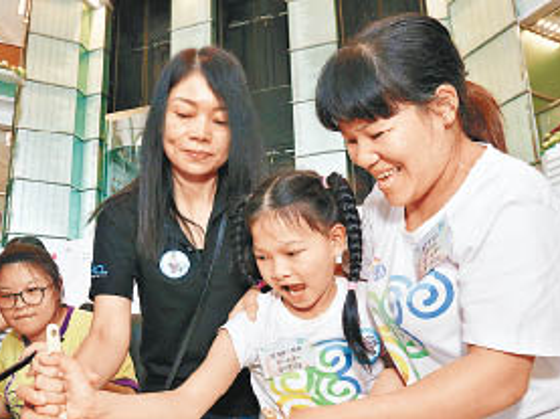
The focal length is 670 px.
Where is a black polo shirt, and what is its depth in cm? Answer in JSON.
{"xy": [172, 294], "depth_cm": 126.8}
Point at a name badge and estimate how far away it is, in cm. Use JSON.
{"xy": [433, 249], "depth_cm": 85.7}
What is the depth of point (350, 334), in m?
1.084
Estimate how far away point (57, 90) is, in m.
2.144
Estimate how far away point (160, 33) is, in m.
2.061
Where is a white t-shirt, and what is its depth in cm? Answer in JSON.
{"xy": [494, 308], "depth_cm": 76.0}
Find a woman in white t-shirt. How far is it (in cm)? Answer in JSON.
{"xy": [455, 274], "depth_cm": 83.3}
